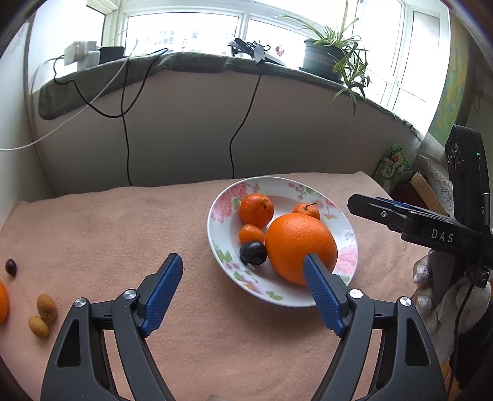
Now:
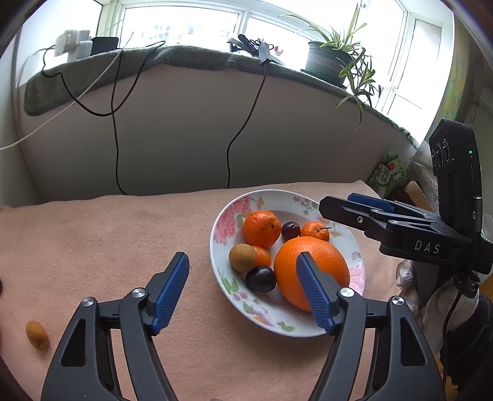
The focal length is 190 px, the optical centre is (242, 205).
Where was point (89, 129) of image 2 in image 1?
[101, 130]
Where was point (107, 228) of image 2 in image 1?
[119, 213]
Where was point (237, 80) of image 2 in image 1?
[235, 81]
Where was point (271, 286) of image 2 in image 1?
[262, 258]
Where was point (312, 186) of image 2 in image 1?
[310, 176]
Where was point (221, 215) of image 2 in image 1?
[219, 198]
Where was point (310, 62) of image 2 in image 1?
[306, 59]
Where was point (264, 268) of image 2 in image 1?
[255, 242]
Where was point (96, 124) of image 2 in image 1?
[108, 125]
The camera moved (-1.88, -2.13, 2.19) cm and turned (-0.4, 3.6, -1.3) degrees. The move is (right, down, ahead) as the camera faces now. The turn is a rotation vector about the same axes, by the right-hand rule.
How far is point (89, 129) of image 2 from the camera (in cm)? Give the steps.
Same point in image 1: (101, 130)
Lens distortion: too large to triangulate
Estimated depth ≈ 24.0 cm
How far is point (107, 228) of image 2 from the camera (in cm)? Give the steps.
Same point in image 1: (119, 213)
Lens distortion: too large to triangulate
Estimated depth ≈ 18.1 cm
